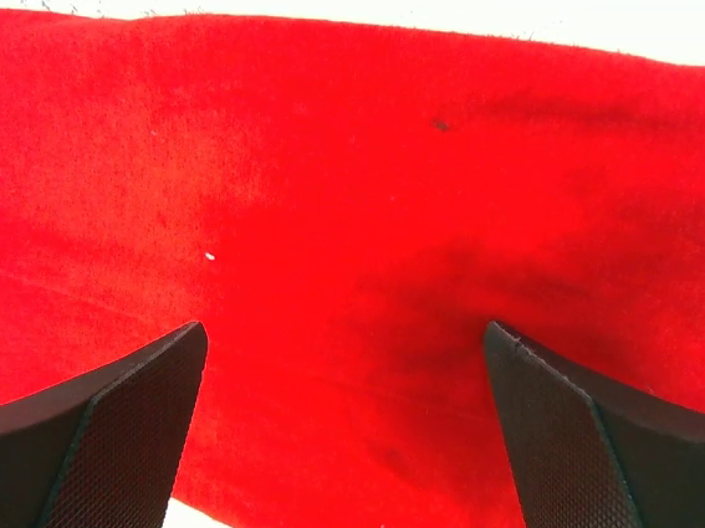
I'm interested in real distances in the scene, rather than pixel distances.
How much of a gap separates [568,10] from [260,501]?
8.32 inches

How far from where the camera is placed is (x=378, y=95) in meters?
0.140

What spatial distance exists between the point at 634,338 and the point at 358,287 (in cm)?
8.1

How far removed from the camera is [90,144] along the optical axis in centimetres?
18.1

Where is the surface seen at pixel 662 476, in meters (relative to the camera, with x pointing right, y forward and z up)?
(0.041, 0.064, -0.028)

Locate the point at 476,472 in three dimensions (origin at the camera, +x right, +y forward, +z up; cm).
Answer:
(4.3, 16.7, -7.2)

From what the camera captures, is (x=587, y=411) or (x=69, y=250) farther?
(x=69, y=250)

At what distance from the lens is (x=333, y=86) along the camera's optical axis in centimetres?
14.3

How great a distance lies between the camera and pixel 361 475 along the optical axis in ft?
0.609

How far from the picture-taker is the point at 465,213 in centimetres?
13.9

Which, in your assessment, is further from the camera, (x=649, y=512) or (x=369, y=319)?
(x=369, y=319)

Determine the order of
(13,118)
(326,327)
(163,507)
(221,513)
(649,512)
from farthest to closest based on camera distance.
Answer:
1. (221,513)
2. (13,118)
3. (326,327)
4. (163,507)
5. (649,512)

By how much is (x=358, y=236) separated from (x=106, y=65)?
107 millimetres

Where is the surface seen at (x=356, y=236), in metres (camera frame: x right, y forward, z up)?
(0.001, 0.154, 0.009)

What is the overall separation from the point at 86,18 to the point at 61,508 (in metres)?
0.165

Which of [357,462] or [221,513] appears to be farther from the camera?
[221,513]

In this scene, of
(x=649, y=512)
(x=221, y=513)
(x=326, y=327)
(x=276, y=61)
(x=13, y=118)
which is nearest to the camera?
(x=649, y=512)

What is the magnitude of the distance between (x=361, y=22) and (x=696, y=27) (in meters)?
0.082

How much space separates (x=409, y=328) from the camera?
0.516 feet

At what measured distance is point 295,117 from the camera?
0.150m

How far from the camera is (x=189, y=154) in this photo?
16.5 cm

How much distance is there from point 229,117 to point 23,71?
9.4 cm

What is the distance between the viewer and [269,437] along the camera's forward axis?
0.648ft
